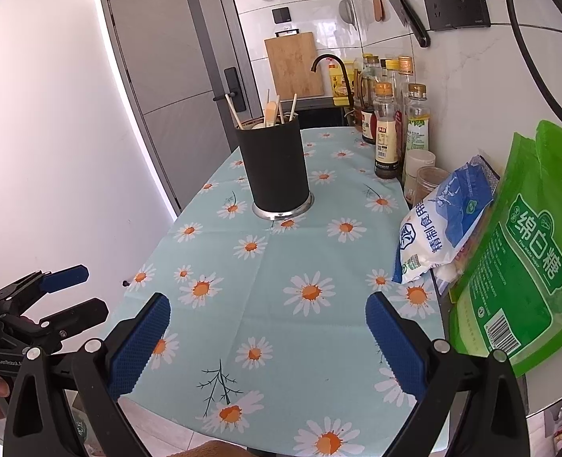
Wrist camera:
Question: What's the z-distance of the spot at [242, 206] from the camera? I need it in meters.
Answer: 0.487 m

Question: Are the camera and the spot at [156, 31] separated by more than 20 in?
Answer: Yes

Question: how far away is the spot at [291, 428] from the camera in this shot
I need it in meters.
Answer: 0.169 m

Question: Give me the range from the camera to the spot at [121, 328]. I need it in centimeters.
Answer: 7.2 cm

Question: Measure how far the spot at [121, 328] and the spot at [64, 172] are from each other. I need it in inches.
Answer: 58.6 in

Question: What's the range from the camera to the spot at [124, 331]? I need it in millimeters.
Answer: 71 mm

